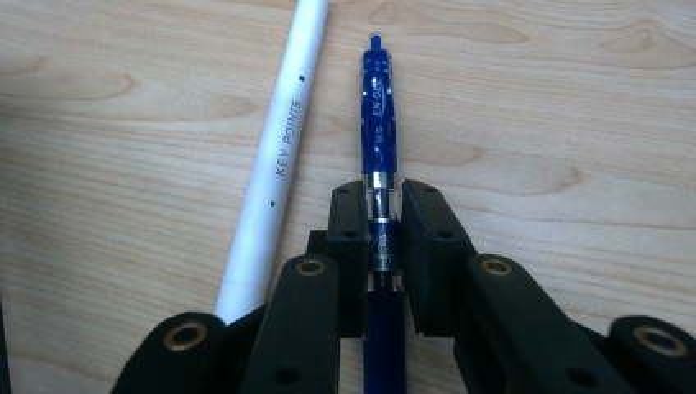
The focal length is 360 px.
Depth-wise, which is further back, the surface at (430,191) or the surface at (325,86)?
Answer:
The surface at (325,86).
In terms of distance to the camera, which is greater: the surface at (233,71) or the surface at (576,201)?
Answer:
The surface at (233,71).
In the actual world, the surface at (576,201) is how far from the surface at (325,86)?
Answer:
9.6 cm.
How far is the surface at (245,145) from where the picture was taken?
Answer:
12.7 cm.
